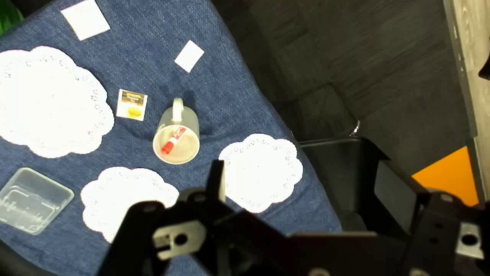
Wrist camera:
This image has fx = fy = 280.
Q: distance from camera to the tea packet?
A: Its depth is about 623 mm.
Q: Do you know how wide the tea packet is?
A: That'd be about 60 mm.
